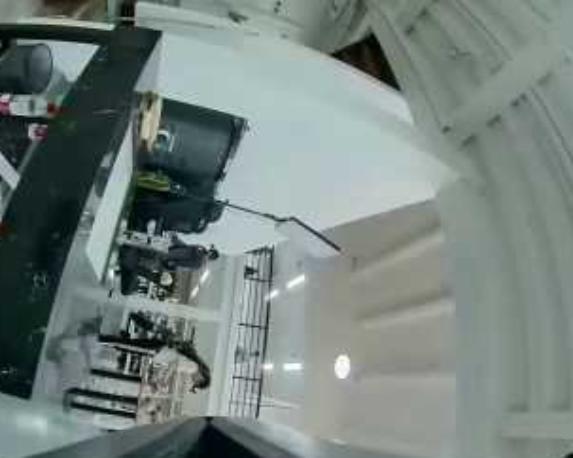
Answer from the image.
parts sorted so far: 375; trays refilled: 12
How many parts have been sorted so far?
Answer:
375 parts
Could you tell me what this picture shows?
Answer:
A sideways, wide-angle view of a large white indoor space with a dark surface at the left, cluttered work areas with people further back, and bright ceiling lights.
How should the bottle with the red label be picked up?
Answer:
Gently, around its body
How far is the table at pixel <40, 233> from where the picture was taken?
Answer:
Roughly 0.39 metres.
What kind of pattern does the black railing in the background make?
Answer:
A grid of crossing bars
